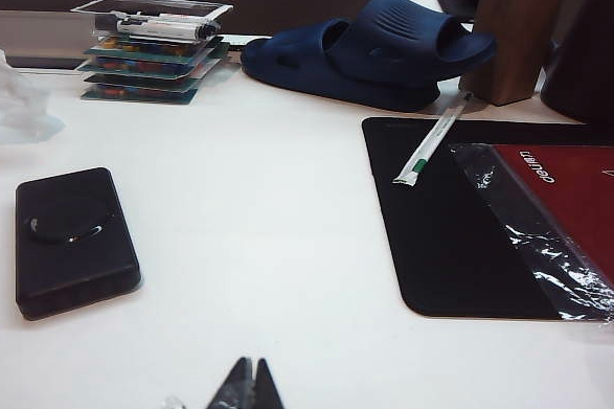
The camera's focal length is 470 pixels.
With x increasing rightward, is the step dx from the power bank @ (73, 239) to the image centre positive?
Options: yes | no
yes
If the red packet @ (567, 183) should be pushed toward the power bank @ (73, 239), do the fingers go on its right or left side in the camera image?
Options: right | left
right
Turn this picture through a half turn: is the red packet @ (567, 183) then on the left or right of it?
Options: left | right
left
